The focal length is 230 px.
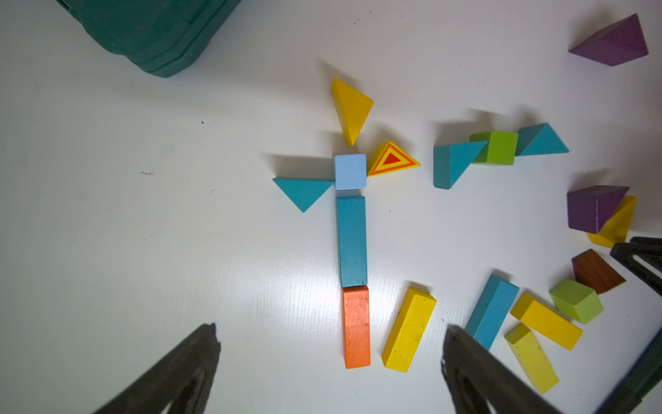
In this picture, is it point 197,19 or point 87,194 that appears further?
point 87,194

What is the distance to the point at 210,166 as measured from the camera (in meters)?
0.23

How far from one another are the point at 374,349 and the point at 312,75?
0.974 feet

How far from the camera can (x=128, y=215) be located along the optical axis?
22.8 cm

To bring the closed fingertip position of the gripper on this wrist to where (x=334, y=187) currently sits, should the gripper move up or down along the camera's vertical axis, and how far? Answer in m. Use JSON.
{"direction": "up", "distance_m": 0.069}

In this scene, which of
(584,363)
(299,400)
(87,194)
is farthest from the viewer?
(584,363)

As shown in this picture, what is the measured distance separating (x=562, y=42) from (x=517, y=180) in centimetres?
14.3

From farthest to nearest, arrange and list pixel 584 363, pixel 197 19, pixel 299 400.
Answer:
1. pixel 584 363
2. pixel 299 400
3. pixel 197 19

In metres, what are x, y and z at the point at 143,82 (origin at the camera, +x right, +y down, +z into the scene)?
(-0.173, -0.107, 0.213)

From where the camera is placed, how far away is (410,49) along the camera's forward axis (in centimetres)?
23.3

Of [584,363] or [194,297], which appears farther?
[584,363]

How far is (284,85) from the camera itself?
0.23m

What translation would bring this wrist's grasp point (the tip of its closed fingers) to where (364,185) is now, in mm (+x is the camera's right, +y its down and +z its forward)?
(32, -69, 123)

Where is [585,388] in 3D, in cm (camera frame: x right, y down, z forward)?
(36.0, 24.1, 32.5)

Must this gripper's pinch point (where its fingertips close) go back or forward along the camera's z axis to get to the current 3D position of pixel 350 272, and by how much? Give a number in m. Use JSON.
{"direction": "forward", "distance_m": 0.151}

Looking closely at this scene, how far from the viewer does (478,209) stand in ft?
0.88

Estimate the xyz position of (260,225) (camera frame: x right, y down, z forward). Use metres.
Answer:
(-0.074, 0.019, 0.243)

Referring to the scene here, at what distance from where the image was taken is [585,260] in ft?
0.94

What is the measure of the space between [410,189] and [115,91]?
0.982 feet

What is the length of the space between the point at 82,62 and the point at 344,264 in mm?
298

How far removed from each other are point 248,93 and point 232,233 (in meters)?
0.13

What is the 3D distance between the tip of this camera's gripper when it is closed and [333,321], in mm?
189

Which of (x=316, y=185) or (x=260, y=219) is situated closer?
(x=316, y=185)

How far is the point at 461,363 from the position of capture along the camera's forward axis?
81 mm

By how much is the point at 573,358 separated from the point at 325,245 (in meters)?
0.38

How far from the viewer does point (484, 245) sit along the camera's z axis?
275 mm

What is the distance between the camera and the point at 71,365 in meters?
0.24
